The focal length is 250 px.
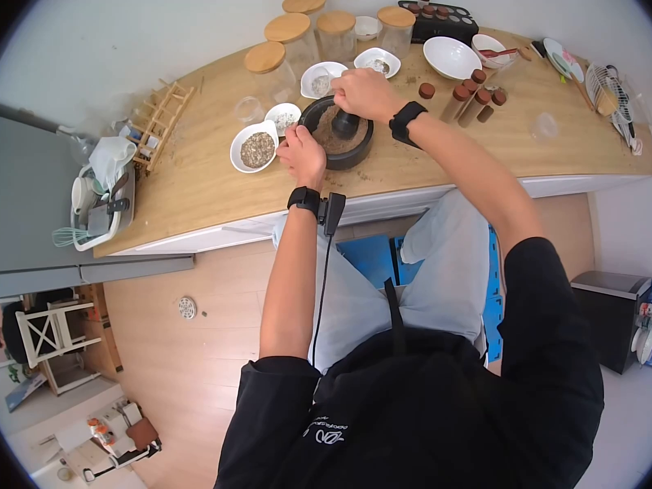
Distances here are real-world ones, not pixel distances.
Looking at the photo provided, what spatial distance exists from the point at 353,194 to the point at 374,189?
44 millimetres

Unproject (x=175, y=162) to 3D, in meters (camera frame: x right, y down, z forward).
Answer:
(-0.416, -0.225, 0.574)

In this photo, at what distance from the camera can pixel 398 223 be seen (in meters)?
1.23

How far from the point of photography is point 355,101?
1.105 feet

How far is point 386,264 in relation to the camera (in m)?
1.10

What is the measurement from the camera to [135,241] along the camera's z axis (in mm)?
588

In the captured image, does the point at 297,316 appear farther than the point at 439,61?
No

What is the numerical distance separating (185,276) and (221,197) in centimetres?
113.6

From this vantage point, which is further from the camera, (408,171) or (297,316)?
(408,171)

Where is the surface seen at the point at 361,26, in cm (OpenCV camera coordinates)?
(8.7, -58.7, 48.0)

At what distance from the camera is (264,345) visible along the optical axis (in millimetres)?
289

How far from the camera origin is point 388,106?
1.042 feet

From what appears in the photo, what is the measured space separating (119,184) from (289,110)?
47.8 centimetres

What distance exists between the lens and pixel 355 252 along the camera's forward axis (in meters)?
1.23

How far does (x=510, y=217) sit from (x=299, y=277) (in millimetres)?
277

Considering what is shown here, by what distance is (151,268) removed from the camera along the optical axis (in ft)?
4.67

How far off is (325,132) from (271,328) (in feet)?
1.21

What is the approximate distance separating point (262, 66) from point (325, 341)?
0.57 m

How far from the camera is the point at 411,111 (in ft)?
1.00

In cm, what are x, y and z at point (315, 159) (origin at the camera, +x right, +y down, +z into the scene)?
(-1.8, -13.7, 38.9)
